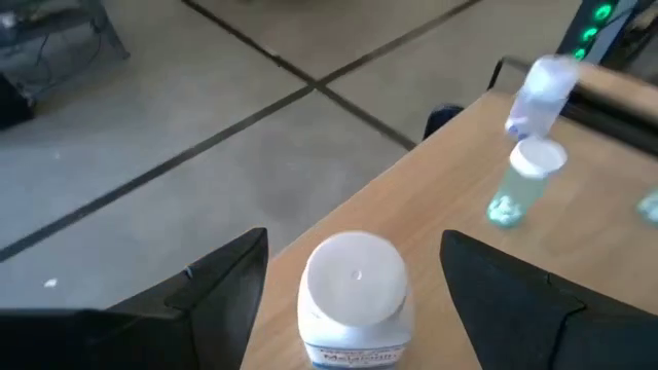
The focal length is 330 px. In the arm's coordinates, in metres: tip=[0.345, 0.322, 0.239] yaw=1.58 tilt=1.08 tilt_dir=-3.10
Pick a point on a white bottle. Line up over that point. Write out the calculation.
White bottle: pixel (551, 78)
Spot straight below the gripper: (361, 276)
Gap right in the picture ~ 0.144 m
Gap up in the picture ~ 0.159 m
Picture right, in the arm's axes = (cos(yaw), sin(yaw)) = (cos(1.58), sin(1.58)) = (-0.009, 1.000)
Picture up, in the arm's axes = (-sin(yaw), cos(yaw)) = (-1.000, -0.009)
Move = gap right * picture right + gap up * picture up = 0.144 * (-0.009, 1.000) + 0.159 * (-1.000, -0.009) = (-0.160, 0.143) m
New position = tip + move = (0.345, 0.322) + (-0.160, 0.143) = (0.185, 0.465) m
Length of the move = sqrt((-0.160)**2 + 0.143**2) = 0.215 m
Lined up before the move (within 0.02 m)? 0.215 >= 0.02, so no
